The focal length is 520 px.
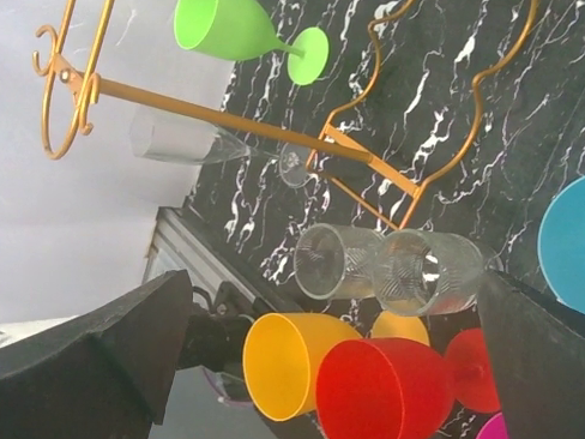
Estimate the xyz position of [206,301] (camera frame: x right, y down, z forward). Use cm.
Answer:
(-12.4, 12.1, 78.3)

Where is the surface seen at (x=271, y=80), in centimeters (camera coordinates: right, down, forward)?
(-2.7, -19.1, 72.1)

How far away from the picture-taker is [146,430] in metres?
0.120

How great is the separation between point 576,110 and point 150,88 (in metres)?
0.607

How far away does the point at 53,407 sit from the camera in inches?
3.22

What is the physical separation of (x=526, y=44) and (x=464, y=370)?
302mm

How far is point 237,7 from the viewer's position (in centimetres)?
54.5

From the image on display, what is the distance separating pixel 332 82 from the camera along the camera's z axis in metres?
0.632

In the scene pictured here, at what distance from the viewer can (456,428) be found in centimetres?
47.5

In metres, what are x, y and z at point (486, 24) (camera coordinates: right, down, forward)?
(0.186, -0.187, 0.480)

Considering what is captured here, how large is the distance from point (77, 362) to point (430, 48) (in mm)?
513

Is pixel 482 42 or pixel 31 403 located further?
pixel 482 42

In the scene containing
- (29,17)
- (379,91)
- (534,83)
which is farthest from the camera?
(29,17)

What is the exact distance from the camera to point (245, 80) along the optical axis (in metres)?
0.767

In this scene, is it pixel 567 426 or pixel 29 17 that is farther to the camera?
pixel 29 17

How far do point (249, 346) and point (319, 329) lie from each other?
6.8cm

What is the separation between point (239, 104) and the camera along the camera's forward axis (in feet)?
2.546

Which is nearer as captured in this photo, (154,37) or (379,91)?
(379,91)

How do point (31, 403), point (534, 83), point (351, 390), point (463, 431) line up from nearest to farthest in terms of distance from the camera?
point (31, 403) < point (351, 390) < point (534, 83) < point (463, 431)

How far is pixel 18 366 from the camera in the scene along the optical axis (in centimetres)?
8.1

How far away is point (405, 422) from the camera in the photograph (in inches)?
12.72

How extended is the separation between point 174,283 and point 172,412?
0.785 meters

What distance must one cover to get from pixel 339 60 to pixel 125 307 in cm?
56.2
